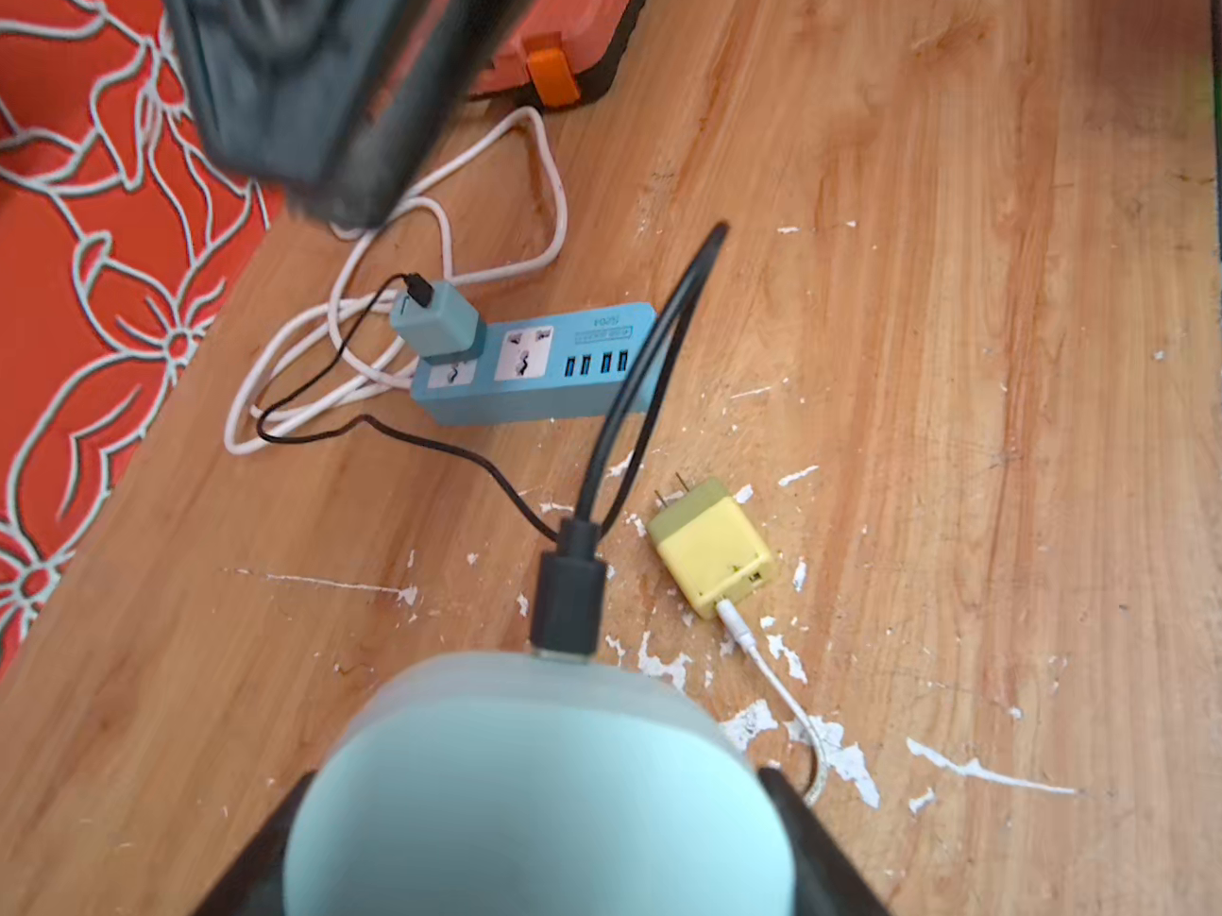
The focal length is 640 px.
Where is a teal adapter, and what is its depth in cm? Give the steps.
Pixel: (436, 321)
Edges: (393, 308), (482, 337)
Span in the image = sqrt((482 - 393)^2 + (337 - 308)^2) = 94 px
Actual span ≈ 5.4 cm
Depth = focal length * actual span / span in the image = 640 * 5.4 / 94 = 36.8 cm
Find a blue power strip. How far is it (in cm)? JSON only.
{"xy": [535, 365], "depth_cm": 36.6}
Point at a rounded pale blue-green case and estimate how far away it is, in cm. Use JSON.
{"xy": [535, 838], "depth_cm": 6.8}
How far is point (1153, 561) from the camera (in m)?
0.23
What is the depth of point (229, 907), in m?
0.07
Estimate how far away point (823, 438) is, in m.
0.30
